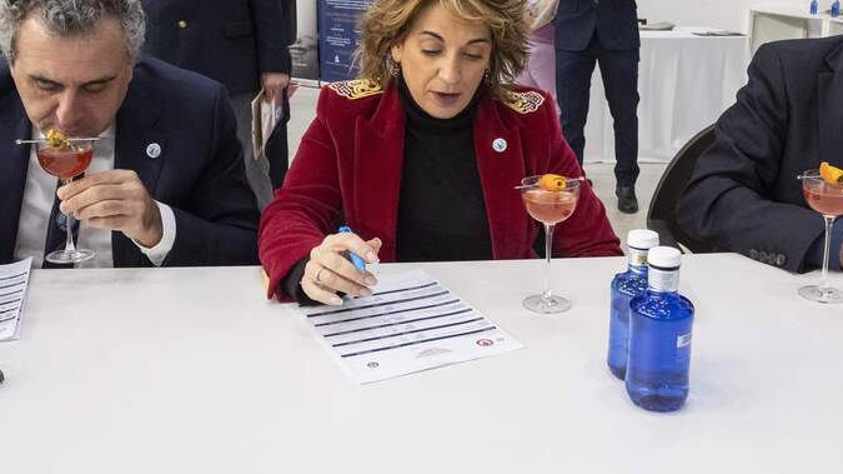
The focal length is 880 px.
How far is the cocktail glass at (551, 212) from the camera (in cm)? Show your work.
Edges: (552, 174), (539, 313)
True span ~ 22.6 cm
Span in pixels = sqrt((552 - 539)**2 + (313 - 174)**2) = 140 px
Distance from the camera = focal length * true span / span in pixels = 880 * 22.6 / 140 = 142.1 cm
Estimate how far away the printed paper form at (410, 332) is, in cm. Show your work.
Edges: (301, 309), (521, 346)
True span ~ 33.0 cm
Span in pixels = sqrt((521 - 301)**2 + (346 - 309)**2) = 223 px
Distance from the camera = focal length * true span / span in pixels = 880 * 33.0 / 223 = 130.2 cm
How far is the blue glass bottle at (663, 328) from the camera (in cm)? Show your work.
Edges: (667, 246), (654, 412)
True span ~ 20.0 cm
Span in pixels = sqrt((667 - 654)**2 + (412 - 246)**2) = 167 px
Distance from the camera = focal length * true span / span in pixels = 880 * 20.0 / 167 = 105.4 cm
